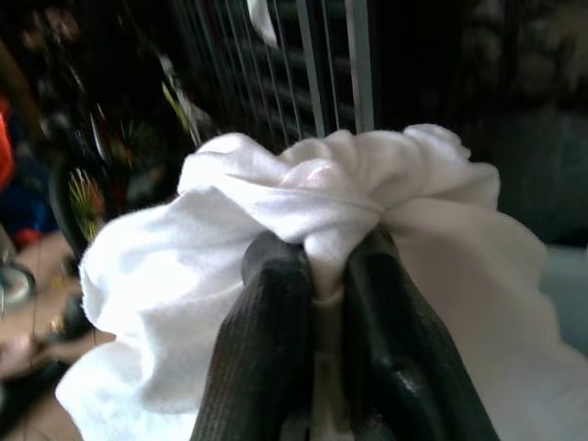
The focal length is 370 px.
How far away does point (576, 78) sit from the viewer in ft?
2.69

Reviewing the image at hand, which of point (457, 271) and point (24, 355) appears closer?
point (457, 271)

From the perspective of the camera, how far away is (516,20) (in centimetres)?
84.7

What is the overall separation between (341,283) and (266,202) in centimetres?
2.2

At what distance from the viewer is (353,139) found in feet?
0.36

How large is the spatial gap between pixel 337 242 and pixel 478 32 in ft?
3.36

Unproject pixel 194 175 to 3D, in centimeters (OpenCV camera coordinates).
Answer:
(-2.6, -1.1, 9.9)

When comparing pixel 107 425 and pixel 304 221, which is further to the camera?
pixel 107 425

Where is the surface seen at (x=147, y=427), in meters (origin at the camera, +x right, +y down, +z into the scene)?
(-0.038, 0.055, 0.096)

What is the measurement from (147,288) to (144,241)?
1.4 centimetres

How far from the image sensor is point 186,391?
0.09 m

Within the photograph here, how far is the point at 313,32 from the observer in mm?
998

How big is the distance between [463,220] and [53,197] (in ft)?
4.04

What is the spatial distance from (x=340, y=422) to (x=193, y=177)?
0.220 feet

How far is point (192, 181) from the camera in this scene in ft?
0.32

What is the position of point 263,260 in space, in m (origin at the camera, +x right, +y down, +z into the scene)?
(-0.006, 0.008, 0.069)

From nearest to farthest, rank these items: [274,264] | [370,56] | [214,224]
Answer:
[274,264]
[214,224]
[370,56]

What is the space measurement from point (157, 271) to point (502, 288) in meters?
0.10

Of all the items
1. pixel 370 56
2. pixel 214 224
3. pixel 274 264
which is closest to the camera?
pixel 274 264

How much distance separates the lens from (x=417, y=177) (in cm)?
11.0

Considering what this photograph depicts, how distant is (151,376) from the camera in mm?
89

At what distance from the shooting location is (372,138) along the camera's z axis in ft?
0.37

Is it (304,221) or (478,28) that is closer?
(304,221)
